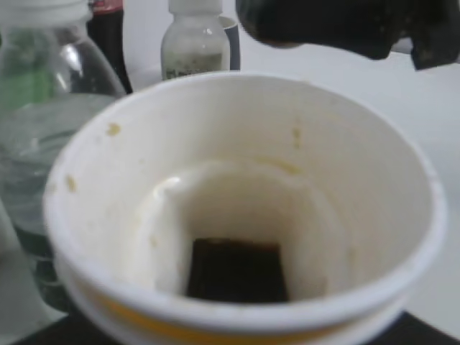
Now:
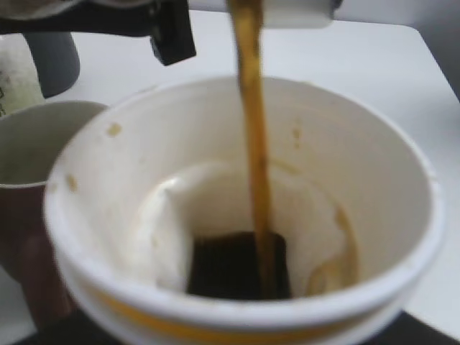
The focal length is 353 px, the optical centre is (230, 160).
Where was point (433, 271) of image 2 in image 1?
out of view
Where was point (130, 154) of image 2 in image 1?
moved
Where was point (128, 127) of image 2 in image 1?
moved
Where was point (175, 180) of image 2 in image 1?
moved
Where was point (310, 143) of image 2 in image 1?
moved
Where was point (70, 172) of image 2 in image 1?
moved
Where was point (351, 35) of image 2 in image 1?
out of view
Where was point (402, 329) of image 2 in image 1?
on the gripper
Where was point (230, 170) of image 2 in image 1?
moved
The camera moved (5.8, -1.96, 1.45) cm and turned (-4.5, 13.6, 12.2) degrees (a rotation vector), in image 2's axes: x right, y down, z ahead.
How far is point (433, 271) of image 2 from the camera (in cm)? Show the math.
In image 1: out of view, so can't triangulate
Depth by eye ≈ 21.5 cm
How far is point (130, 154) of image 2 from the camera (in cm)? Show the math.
In image 1: it moved, so can't triangulate
Depth by eye ≈ 8.2 cm
